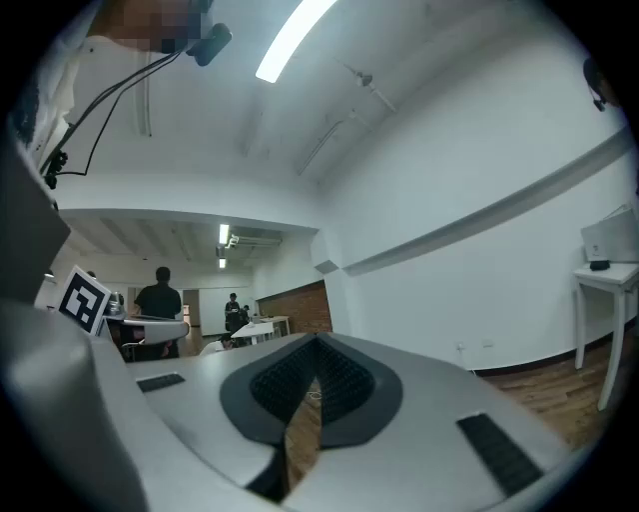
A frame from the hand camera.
[request] If you measured straight from the spot at 375,164 to the spot at 411,146 with a ruler, what would you get? No need to be exact.
[reply] 0.5 metres.
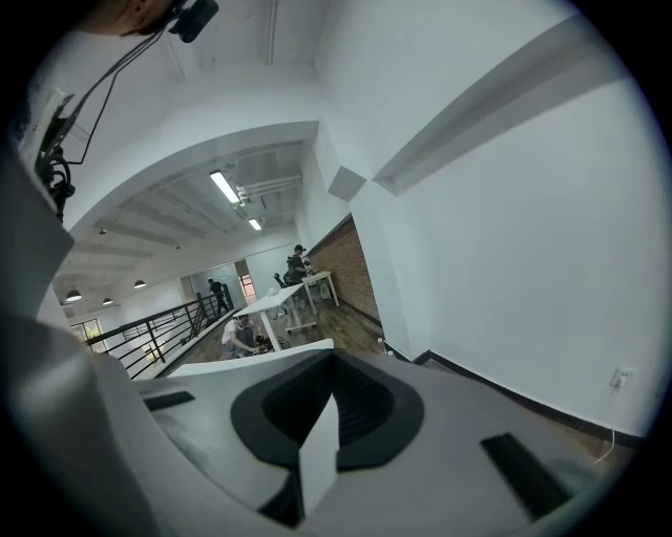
[request] If you measured straight from the spot at 337,284 to the spot at 470,207 with a ruler, what would you get? No need to be exact.
[reply] 2.6 metres.
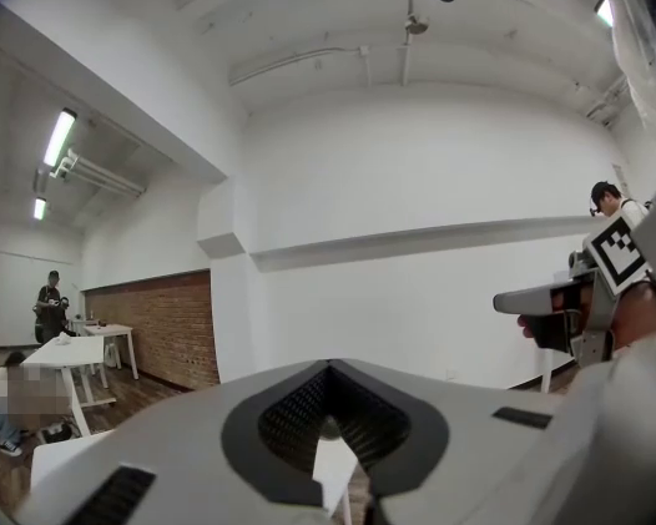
[request] If you measured straight from the spot at 206,353 to the spot at 316,319 with a ruler, what would you get? No need to be exact.
[reply] 1.2 metres.
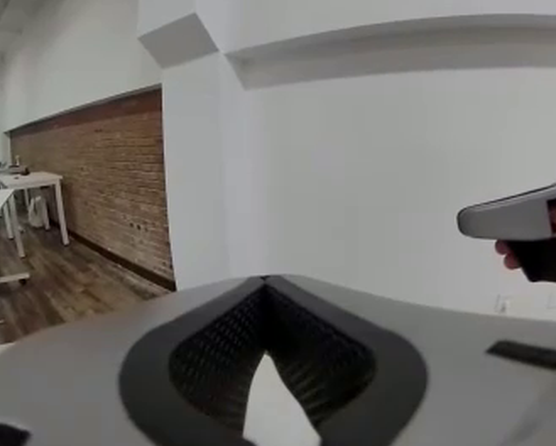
[request] If you measured straight from the spot at 76,240 to the spot at 90,252 with a ruler, what would you get? No need to be exact.
[reply] 0.4 metres.
